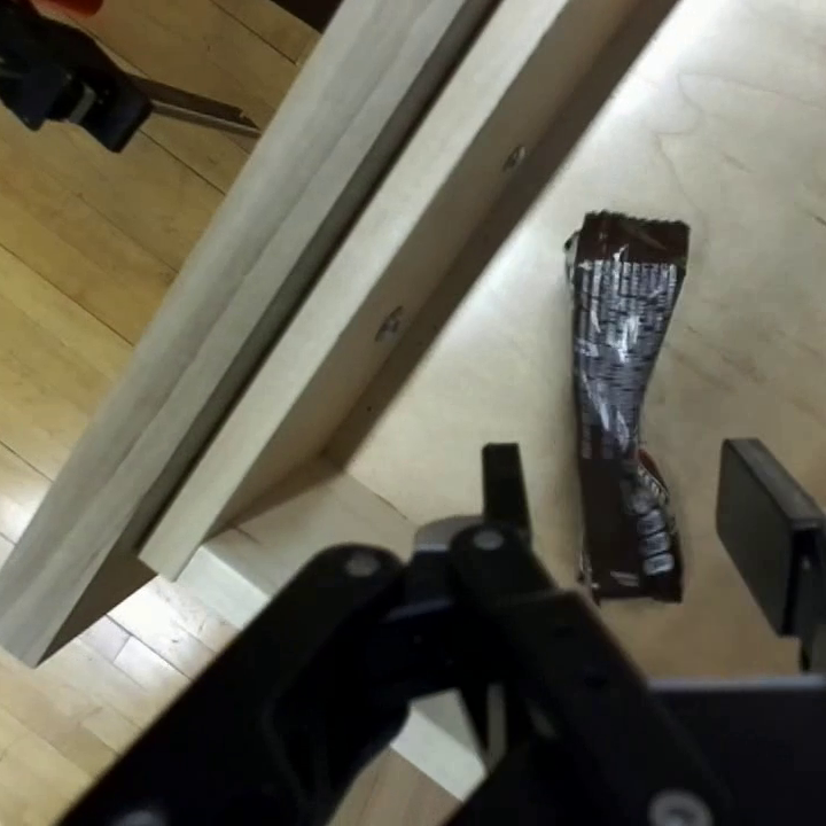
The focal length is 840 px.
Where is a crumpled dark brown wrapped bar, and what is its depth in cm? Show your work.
Location: (630, 344)
Edges: (621, 598), (628, 215)
Span in the image = sqrt((628 - 621)^2 + (598 - 215)^2) = 383 px
Physical span ≈ 12.4 cm
Depth = focal length * physical span / span in the image = 840 * 12.4 / 383 = 27.2 cm
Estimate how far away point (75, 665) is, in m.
1.186
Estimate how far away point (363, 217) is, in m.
0.179
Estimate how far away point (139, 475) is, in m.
0.192
